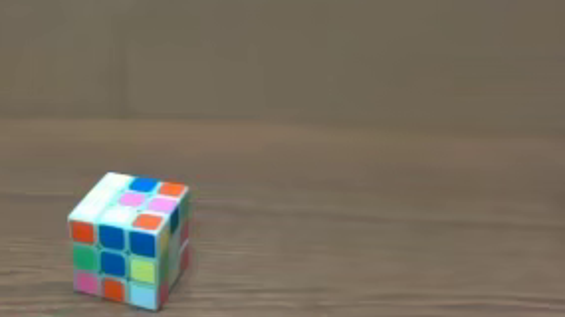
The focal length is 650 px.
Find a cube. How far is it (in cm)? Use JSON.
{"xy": [131, 216], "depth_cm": 37.4}
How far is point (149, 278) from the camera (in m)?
0.376
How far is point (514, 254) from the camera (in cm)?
43.7
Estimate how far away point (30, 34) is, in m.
0.610
